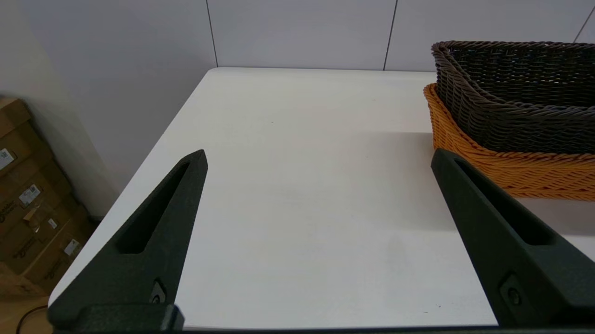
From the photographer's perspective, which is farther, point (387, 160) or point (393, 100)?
point (393, 100)

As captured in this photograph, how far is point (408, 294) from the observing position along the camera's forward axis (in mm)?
294

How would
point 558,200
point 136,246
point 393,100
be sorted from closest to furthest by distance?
point 136,246 → point 558,200 → point 393,100

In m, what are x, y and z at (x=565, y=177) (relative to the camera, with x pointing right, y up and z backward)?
(0.314, -0.008, -0.354)

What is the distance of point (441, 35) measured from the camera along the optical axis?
64.6 centimetres

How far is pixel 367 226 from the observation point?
35.7cm

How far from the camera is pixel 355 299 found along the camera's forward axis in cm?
28.9

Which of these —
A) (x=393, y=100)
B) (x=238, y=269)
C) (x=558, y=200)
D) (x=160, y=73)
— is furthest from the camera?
(x=160, y=73)

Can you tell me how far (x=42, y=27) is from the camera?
62.8cm

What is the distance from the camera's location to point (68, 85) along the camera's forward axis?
2.350 ft

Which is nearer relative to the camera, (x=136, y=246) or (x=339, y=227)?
(x=136, y=246)

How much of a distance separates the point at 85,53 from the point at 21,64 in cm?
17.6

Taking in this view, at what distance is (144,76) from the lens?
27.46 inches

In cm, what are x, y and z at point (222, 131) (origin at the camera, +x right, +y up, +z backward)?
(-13.1, 6.5, -49.6)

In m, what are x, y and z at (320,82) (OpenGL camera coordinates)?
(0.040, 0.191, -0.645)

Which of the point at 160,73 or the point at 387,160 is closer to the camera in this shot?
the point at 387,160

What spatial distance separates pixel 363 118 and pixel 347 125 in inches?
1.67

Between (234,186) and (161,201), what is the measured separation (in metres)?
0.314

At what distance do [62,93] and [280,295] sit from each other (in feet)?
2.606

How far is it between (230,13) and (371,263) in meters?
0.562

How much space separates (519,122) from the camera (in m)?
0.310

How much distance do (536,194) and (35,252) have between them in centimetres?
118.7

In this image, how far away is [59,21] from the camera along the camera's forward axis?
619 millimetres
